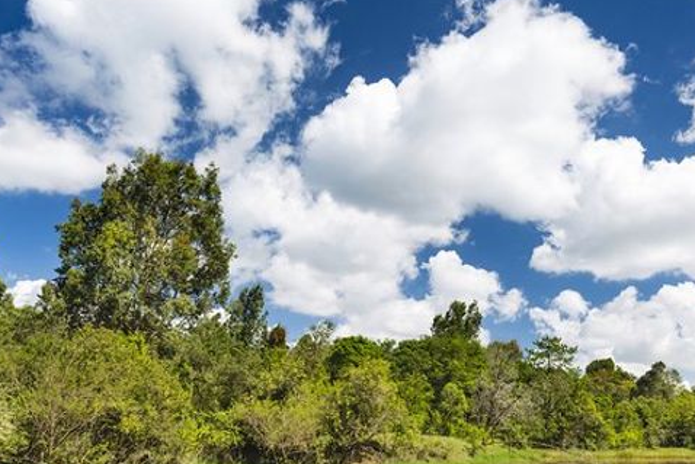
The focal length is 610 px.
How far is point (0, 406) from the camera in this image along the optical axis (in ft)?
73.5

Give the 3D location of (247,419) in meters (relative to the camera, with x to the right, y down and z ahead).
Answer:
(-5.06, 9.77, 31.64)

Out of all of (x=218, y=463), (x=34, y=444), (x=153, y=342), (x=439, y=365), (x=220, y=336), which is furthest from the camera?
(x=439, y=365)

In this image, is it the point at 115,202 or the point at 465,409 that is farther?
the point at 465,409

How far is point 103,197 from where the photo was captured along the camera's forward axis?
132 ft

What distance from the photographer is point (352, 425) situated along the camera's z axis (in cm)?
3300

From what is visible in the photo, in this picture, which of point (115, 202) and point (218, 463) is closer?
point (218, 463)

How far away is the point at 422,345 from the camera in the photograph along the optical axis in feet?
198

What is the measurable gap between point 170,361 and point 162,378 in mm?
6163

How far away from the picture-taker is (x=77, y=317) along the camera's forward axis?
38.5 meters

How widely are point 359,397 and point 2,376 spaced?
54.6 ft

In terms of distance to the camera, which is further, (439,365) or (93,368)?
(439,365)

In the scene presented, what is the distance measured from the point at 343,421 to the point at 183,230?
55.3 feet

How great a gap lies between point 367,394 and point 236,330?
1437 inches

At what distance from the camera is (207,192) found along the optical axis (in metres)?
42.6

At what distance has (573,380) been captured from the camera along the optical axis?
61605 mm

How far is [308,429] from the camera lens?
31.3m

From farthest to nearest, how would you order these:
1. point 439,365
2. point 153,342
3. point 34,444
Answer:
point 439,365 > point 153,342 > point 34,444

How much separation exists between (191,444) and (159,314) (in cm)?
1068

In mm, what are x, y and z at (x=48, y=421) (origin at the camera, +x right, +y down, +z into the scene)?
(-12132, 7821, 25867)

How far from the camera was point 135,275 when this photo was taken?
38.3 m

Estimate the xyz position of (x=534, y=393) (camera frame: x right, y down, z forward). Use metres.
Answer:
(18.64, 16.14, 58.27)

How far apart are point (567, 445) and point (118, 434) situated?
145 ft
